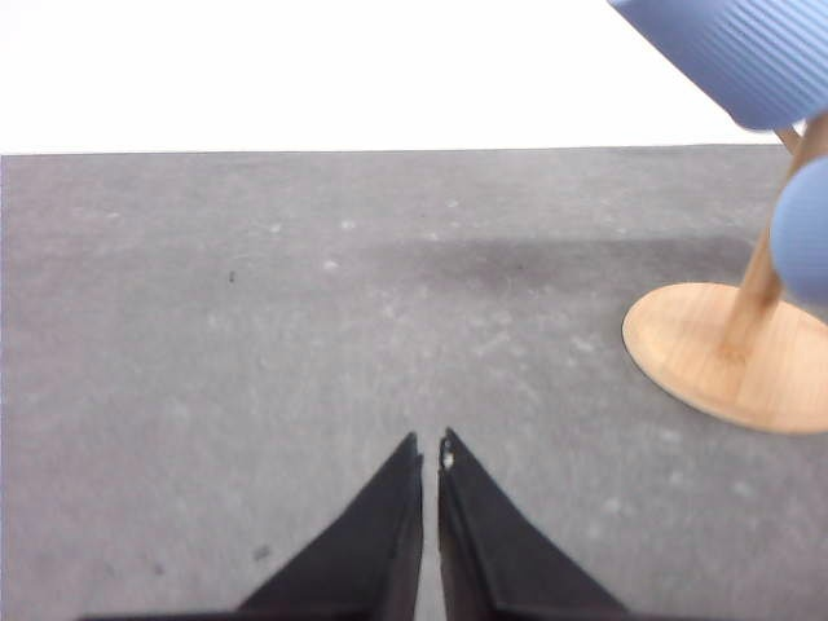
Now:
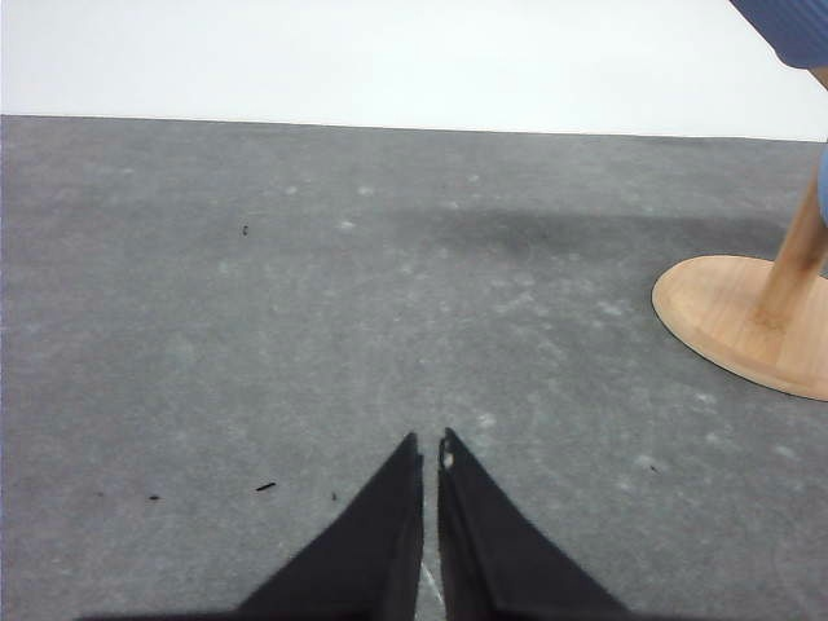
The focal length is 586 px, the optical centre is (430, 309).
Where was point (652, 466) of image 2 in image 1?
[619, 511]
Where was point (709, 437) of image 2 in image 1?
[673, 478]
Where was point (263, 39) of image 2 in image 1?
[240, 72]
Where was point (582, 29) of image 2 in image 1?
[554, 47]
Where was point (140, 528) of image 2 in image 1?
[148, 603]
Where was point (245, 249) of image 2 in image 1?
[232, 297]
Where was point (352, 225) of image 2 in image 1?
[335, 265]
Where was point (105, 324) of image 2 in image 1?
[102, 389]
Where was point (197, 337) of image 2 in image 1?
[190, 398]
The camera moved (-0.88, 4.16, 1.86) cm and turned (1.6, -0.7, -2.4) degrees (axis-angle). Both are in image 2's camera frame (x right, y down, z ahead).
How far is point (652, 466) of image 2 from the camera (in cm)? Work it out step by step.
In image 1: (619, 511)
Lens distortion: small
Corrected for the turn = (619, 511) rotated by (-1.6, 0.7, 2.4) degrees = (620, 538)
Shift in y = 538 - 466 = 72 px
Pixels from centre = 538 - 309 = 229 px
Depth = (focal length × move down - pixels from centre × move ahead) / shift = (586 × 4.16 - 229 × 1.86) / 72 = (2437.76 - 425.94) / 72 = 2011.82 / 72 = 27.9 cm
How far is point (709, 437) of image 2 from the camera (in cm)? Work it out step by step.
In image 1: (673, 478)
Lens distortion: small
Corrected for the turn = (673, 478) rotated by (-1.6, 0.7, 2.4) degrees = (676, 507)
Shift in y = 507 - 437 = 70 px
Pixels from centre = 507 - 309 = 198 px
Depth = (focal length × move down - pixels from centre × move ahead) / shift = (586 × 4.16 - 198 × 1.86) / 70 = (2437.76 - 368.28) / 70 = 2069.48 / 70 = 29.6 cm
